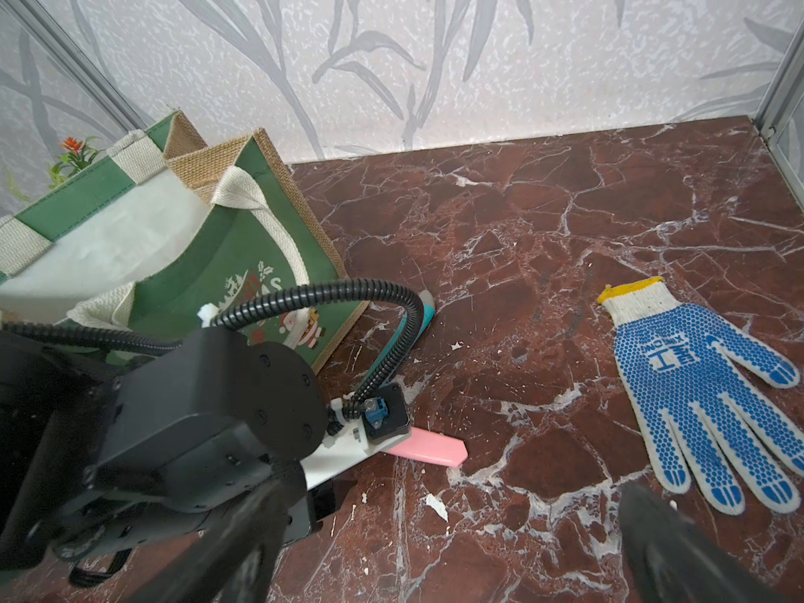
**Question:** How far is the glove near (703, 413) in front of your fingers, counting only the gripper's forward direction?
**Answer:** 17.6 centimetres.

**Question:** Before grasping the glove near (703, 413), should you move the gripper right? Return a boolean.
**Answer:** True

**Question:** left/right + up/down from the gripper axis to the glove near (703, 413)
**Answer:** 23.2 centimetres right, then 13.6 centimetres down.

